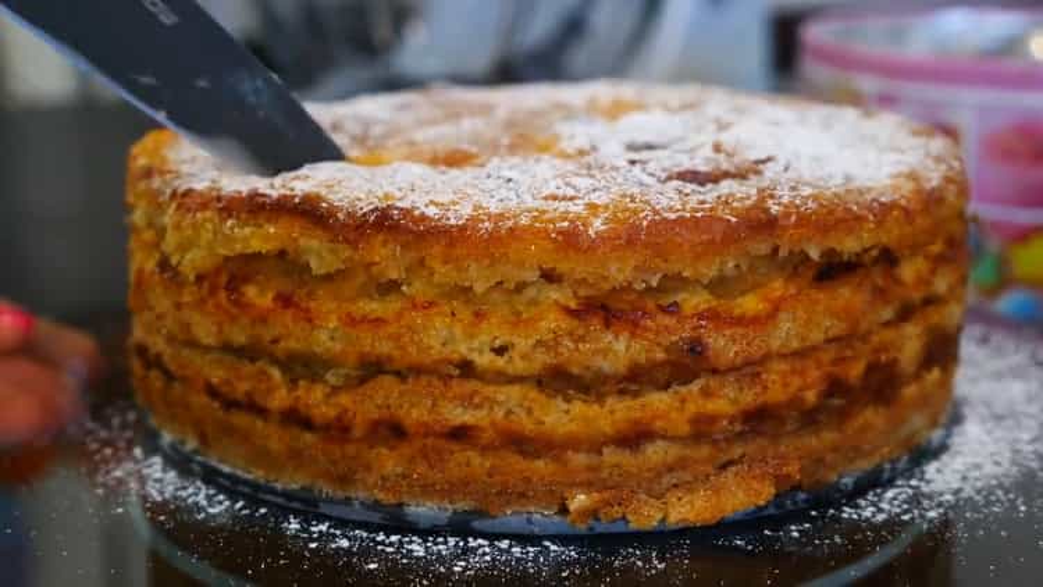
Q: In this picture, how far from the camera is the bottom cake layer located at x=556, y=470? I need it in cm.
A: 52.1 centimetres.
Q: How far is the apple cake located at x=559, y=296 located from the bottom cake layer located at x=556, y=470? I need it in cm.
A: 4.7 centimetres.
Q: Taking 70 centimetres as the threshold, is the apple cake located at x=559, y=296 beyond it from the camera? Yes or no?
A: No.
